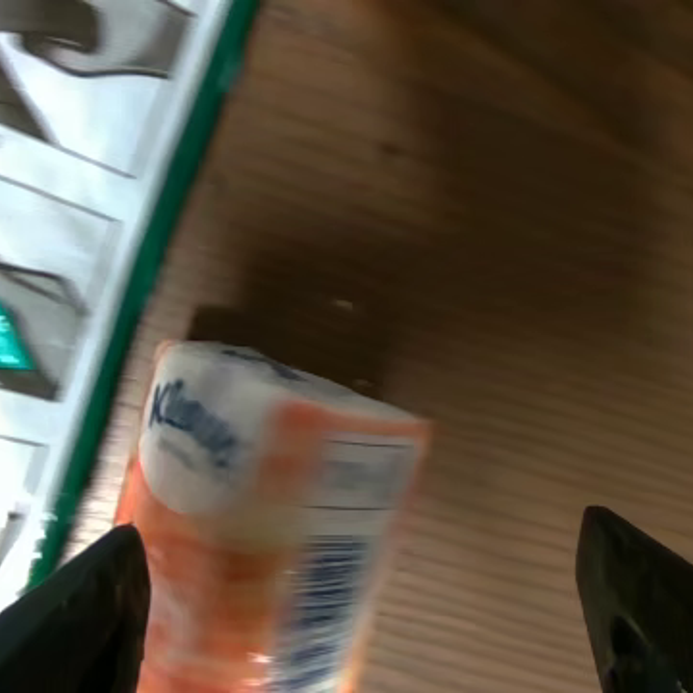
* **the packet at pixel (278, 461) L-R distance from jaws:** Left by 1.0 centimetres.
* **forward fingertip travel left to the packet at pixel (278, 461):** 0.8 centimetres.
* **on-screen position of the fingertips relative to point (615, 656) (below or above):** Above.
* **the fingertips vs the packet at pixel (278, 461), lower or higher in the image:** Lower.
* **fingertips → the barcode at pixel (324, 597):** 1.1 centimetres.
